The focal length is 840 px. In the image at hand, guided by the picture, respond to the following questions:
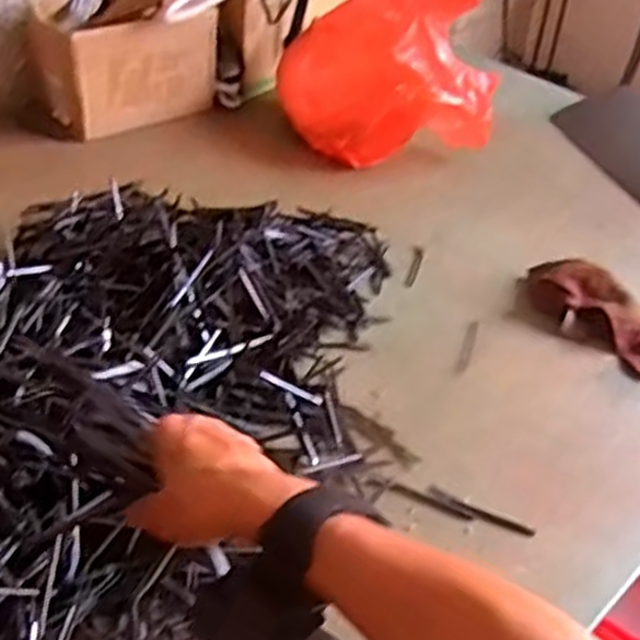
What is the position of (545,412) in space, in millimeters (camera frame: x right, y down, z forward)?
(217, 90, 805)

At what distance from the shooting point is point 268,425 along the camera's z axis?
74.6 centimetres

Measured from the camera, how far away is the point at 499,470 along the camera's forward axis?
2.424 ft

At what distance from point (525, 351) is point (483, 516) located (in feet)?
0.77

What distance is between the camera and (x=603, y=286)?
91.1 centimetres

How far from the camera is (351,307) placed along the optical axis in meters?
0.90

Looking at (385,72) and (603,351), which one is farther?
(385,72)

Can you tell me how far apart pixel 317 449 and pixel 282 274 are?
223 millimetres

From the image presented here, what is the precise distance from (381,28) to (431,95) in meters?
0.14

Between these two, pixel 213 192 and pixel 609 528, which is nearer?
pixel 609 528

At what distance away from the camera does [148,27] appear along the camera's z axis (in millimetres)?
1154

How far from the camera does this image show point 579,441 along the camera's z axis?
2.537 ft

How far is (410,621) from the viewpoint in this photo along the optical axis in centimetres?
33.2

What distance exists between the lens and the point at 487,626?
1.026 ft

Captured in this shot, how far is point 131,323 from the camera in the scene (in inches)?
30.42

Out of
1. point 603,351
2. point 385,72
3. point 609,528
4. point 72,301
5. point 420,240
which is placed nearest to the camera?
point 609,528

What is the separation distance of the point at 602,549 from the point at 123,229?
52.9cm

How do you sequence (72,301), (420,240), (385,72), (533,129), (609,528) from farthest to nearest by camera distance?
(533,129)
(385,72)
(420,240)
(72,301)
(609,528)

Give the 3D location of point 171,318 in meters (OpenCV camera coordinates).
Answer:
(-0.138, -0.001, 0.784)

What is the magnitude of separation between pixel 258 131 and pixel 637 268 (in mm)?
571

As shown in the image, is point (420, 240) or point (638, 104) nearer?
point (420, 240)

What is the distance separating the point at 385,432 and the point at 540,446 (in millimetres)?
143

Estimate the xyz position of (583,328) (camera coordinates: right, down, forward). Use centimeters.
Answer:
(28.2, 0.9, 89.5)
